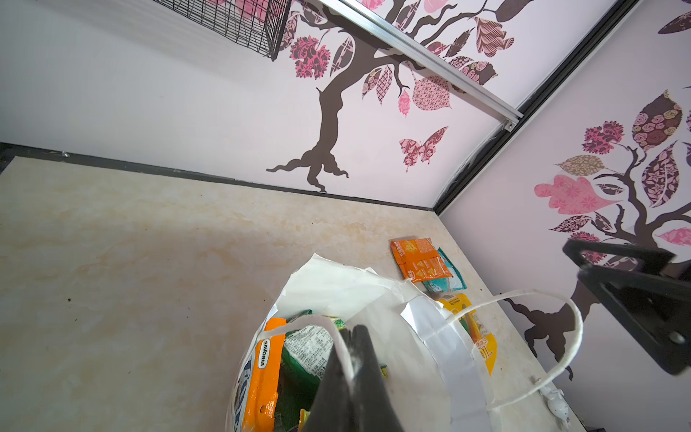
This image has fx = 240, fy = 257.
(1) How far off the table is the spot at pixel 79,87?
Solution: The spot at pixel 79,87 is 0.117 m above the table.
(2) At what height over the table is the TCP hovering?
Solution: The fingertips are 0.337 m off the table.
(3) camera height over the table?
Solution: The camera is 0.426 m above the table.
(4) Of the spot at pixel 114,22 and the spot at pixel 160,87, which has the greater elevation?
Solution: The one that's higher is the spot at pixel 114,22.
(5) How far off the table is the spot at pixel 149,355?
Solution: Relative to the table, the height of the spot at pixel 149,355 is 0.000 m.
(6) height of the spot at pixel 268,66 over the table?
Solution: Relative to the table, the height of the spot at pixel 268,66 is 0.256 m.
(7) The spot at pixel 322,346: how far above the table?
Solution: Relative to the table, the height of the spot at pixel 322,346 is 0.115 m.
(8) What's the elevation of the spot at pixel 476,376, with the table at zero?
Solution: The spot at pixel 476,376 is 0.243 m above the table.
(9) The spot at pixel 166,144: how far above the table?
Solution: Relative to the table, the height of the spot at pixel 166,144 is 0.043 m.
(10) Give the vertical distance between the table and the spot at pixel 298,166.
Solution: The spot at pixel 298,166 is 0.049 m above the table.
